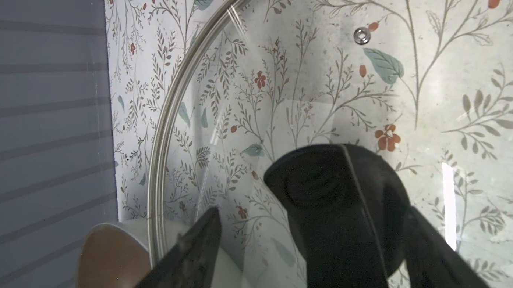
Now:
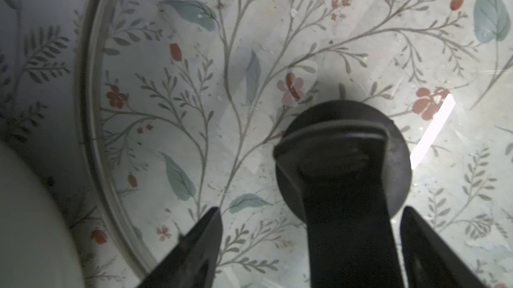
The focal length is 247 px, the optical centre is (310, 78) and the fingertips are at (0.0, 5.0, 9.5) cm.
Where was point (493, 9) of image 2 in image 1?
[385, 61]
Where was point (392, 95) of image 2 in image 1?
[362, 145]
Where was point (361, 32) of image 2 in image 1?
[326, 117]
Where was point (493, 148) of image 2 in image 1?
[451, 149]
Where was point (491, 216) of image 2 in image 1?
[493, 206]
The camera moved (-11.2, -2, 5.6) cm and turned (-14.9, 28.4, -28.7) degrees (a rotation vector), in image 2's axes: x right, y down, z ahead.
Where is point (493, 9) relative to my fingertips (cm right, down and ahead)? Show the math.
In image 1: (385, 61)
Lens distortion: small
With the camera's turn undone = (385, 61) rotated by (14.9, -28.4, 28.7) degrees = (280, 5)
Shift in x = 280 - 493 = -213 px
Pixels from centre = 280 - 310 = -30 px
Depth = (focal length * move right - pixels from centre * move ahead) / shift = (247 * (-11.2) - (-30) * 5.6) / (-213) = (-2766.4 - (-168)) / (-213) = -2598.4 / (-213) = 12.2 cm
Right of the camera ≈ 9.0 cm
Down from the camera ≈ -3.2 cm
Offset = (right, down, depth) - fingertips = (9.0, -3.2, 12.2) - (0.0, 5.0, 9.5) = (9.0, -8.2, 2.7) cm
Between the fingers? no
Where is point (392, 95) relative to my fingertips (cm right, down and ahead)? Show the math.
In image 1: (362, 145)
Lens distortion: small
With the camera's turn undone = (362, 145) rotated by (14.9, -28.4, 28.7) degrees = (218, 68)
Shift in x = 218 - 392 = -174 px
Pixels from centre = 218 - 310 = -92 px
Depth = (focal length * move right - pixels from centre * move ahead) / shift = (247 * (-11.2) - (-92) * 5.6) / (-174) = (-2766.4 - (-515.2)) / (-174) = -2251.2 / (-174) = 12.9 cm
Right of the camera = (x - centre x) * depth / focal length = (392 - 310) * 12.9 / 247 = 4.3 cm
Down from the camera = (y - centre y) * depth / focal length = (95 - 78) * 12.9 / 247 = 0.9 cm
Offset = (right, down, depth) - fingertips = (4.3, 0.9, 12.9) - (0.0, 5.0, 9.5) = (4.3, -4.1, 3.4) cm
Between the fingers? no
